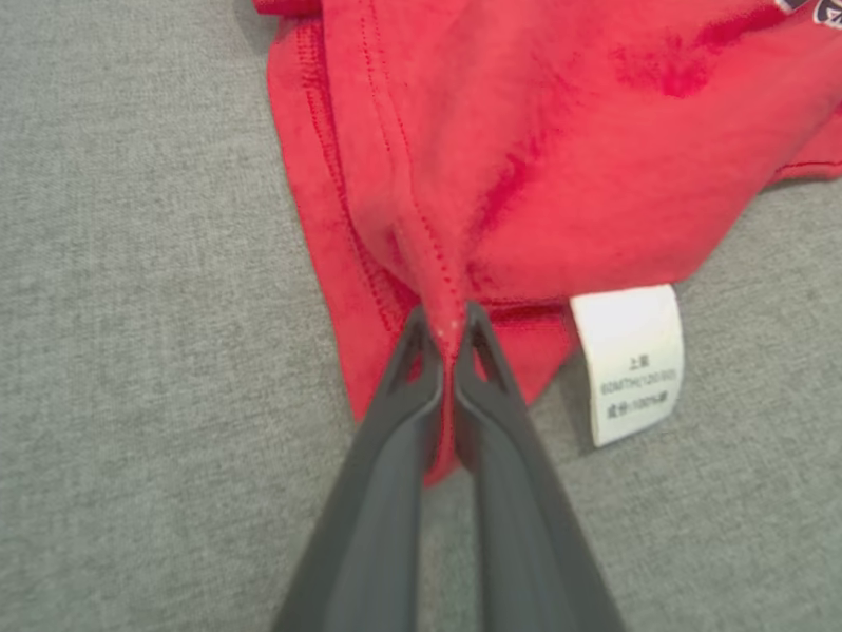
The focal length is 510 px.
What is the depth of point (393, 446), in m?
0.07
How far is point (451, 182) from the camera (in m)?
0.12
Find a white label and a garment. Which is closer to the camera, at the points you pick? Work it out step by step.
White label: at (628, 320), depth ≈ 11.6 cm
Garment: at (553, 85), depth ≈ 15.6 cm
Compare the depths: 11.6 < 15.6
Answer: white label
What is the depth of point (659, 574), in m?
0.10
